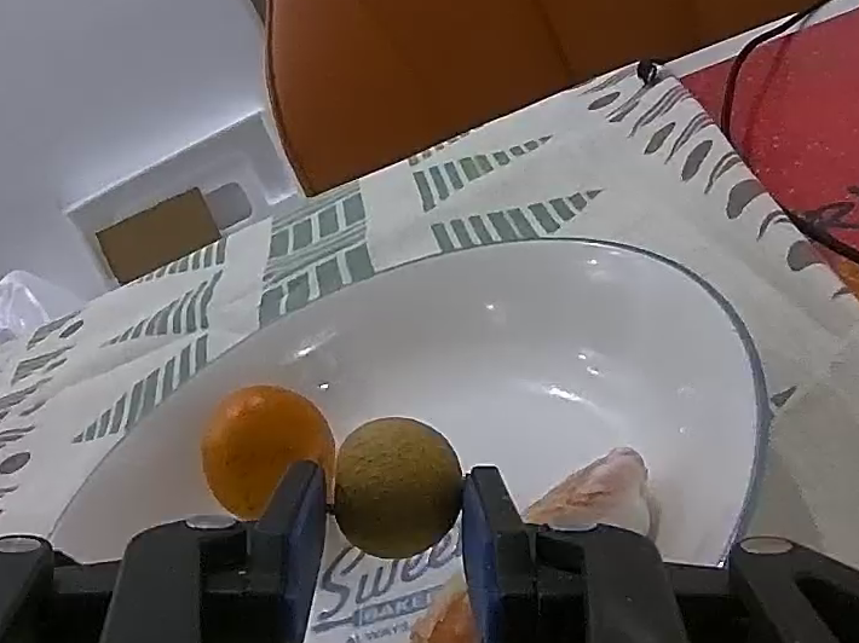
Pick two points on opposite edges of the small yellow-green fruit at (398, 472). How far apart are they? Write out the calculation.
True span ≈ 2.1 cm
Opposite edges: (398, 418), (398, 558)
Span in pixels = 558 − 418 = 140 px
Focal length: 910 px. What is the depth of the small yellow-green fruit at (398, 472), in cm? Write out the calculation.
Distance = focal length × true span ÷ span in pixels = 910 × 2.1 ÷ 140 = 13.7 cm
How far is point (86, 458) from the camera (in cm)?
36.9
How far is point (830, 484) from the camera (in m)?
0.188
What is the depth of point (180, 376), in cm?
39.4
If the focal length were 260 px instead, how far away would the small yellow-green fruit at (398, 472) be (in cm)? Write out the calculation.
Distance = focal length × true span ÷ span in pixels = 260 × 2.1 ÷ 140 = 3.9 cm
